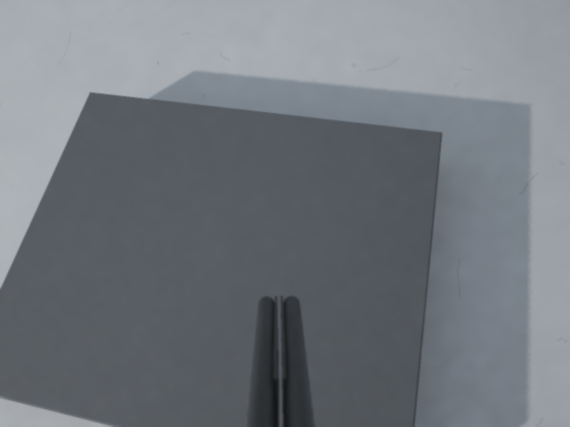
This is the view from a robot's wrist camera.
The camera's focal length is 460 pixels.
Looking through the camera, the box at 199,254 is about 18.5 cm away.
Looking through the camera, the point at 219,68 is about 25.5 cm away.
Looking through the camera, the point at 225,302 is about 17.6 cm away.
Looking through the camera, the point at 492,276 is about 19.4 cm away.
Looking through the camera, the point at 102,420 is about 16.3 cm away.
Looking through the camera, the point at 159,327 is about 17.4 cm away.
